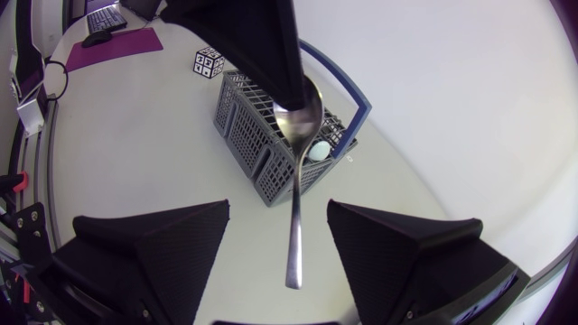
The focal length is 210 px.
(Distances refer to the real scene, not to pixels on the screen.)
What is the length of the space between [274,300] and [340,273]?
123 millimetres

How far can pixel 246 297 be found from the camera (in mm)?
221

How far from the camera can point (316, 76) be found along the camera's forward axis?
769 mm

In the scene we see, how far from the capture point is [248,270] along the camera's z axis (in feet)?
0.815

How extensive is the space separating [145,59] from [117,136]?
306 mm

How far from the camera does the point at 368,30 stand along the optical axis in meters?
0.591

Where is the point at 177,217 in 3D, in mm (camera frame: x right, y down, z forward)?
(-39, 25, 68)

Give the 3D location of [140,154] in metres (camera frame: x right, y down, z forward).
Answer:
(-0.236, 0.005, 0.288)

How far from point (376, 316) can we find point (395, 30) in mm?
752

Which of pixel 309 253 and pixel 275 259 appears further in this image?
pixel 309 253

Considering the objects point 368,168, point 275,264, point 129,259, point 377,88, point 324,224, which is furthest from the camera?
point 377,88

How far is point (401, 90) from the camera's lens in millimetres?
587

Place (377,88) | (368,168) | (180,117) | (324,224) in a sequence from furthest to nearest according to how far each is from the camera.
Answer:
(377,88) → (368,168) → (180,117) → (324,224)

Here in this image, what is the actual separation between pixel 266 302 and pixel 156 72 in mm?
550

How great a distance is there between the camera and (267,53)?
101 mm

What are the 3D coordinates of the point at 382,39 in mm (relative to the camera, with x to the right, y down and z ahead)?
(351, -390, 568)

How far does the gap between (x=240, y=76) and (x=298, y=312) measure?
0.381m

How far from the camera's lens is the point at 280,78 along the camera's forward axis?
0.106 metres

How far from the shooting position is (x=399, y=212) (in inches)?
17.43

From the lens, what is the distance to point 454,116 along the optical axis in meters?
0.473

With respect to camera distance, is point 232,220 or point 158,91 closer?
point 232,220

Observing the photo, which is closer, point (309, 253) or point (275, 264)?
point (275, 264)

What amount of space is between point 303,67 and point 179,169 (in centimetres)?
65.8
